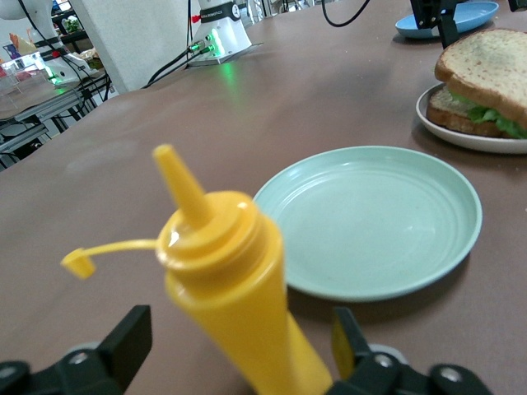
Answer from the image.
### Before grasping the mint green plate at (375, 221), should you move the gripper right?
yes

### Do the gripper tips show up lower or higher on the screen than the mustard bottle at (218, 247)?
lower

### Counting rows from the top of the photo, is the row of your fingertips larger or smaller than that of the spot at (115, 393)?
smaller

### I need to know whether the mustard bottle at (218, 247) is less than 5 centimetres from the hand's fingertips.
no

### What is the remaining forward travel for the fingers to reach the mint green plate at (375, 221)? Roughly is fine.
around 12 centimetres

